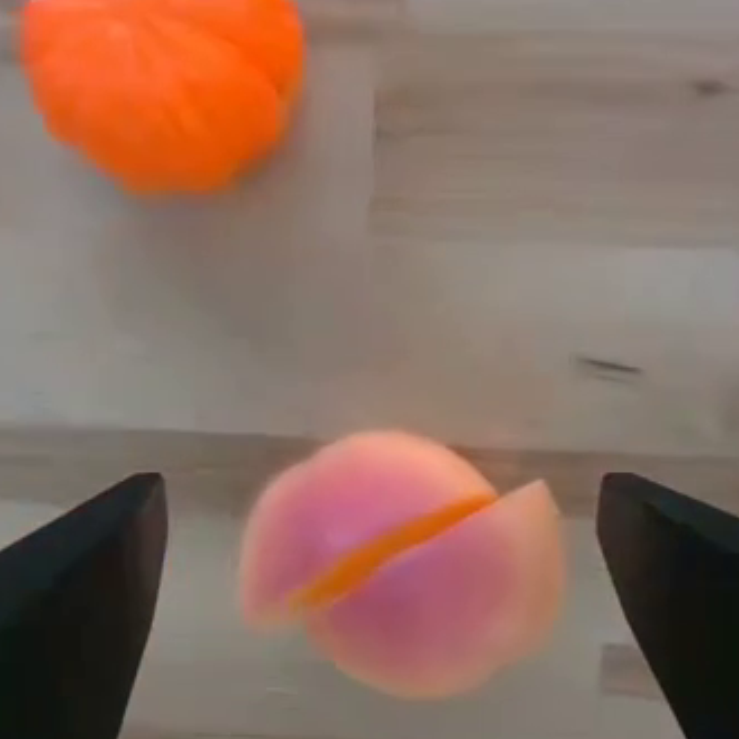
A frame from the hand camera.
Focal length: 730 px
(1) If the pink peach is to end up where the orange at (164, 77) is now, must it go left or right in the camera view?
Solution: left
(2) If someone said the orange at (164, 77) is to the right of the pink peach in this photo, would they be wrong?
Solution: yes
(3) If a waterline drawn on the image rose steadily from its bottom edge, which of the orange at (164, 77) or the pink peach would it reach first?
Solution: the pink peach
